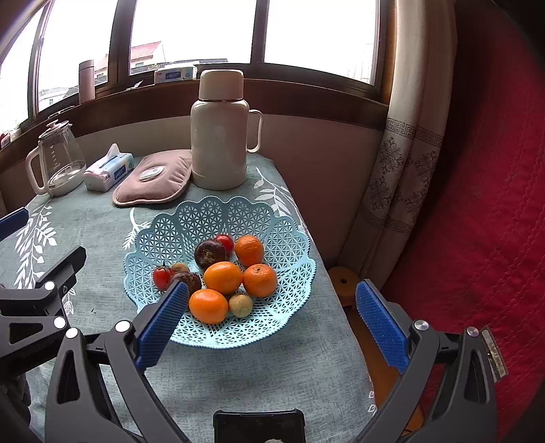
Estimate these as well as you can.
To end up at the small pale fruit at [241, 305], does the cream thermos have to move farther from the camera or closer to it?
Closer
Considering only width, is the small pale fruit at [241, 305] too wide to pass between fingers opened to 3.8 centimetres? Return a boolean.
False
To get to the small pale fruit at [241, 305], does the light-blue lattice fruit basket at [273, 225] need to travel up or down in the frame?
Down
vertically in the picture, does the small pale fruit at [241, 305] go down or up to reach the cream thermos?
Up
